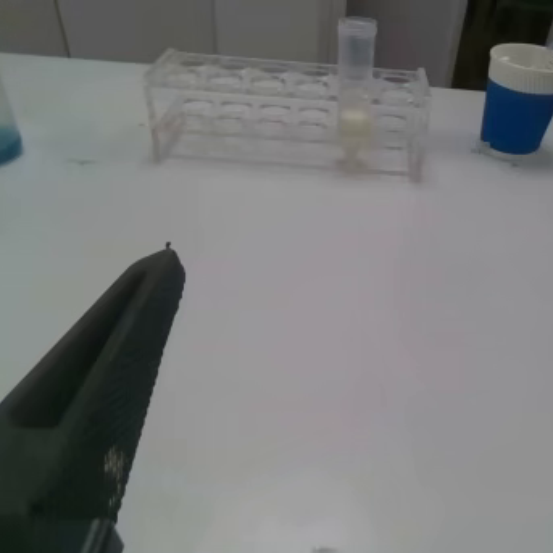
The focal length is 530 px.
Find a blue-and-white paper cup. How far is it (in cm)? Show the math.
Position in the image: (529, 66)
Opposite edges: (522, 154), (535, 45)
Apparent size = sqrt((535 - 522)^2 + (154 - 45)^2) = 110 px
True size: about 10.2 cm
Depth = focal length * true size / apparent size = 530 * 10.2 / 110 = 49.1 cm
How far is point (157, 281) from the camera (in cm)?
10.4
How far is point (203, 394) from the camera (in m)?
0.279
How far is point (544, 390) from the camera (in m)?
0.296
